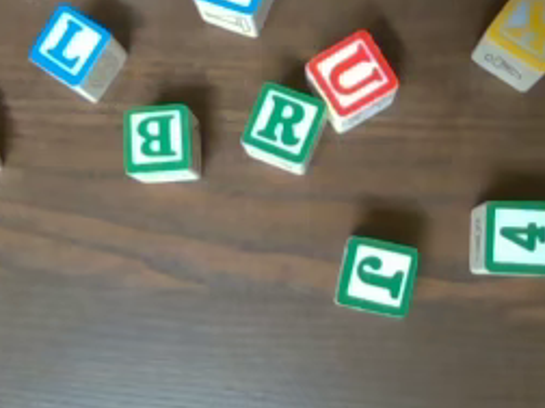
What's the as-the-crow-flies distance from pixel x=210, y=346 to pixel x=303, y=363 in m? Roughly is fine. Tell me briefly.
A string stretched from pixel x=210, y=346 to pixel x=303, y=363 would measure 0.05m.
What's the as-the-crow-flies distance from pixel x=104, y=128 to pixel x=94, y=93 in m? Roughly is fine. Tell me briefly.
A string stretched from pixel x=104, y=128 to pixel x=94, y=93 would measure 0.02m.
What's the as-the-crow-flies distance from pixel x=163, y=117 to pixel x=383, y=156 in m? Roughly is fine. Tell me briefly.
A string stretched from pixel x=163, y=117 to pixel x=383, y=156 would measure 0.10m.
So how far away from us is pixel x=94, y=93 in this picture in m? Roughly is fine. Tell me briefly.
The image puts pixel x=94, y=93 at a depth of 0.34m.
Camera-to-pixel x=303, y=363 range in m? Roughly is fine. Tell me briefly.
Judging by eye, pixel x=303, y=363 is 0.33m from the camera.
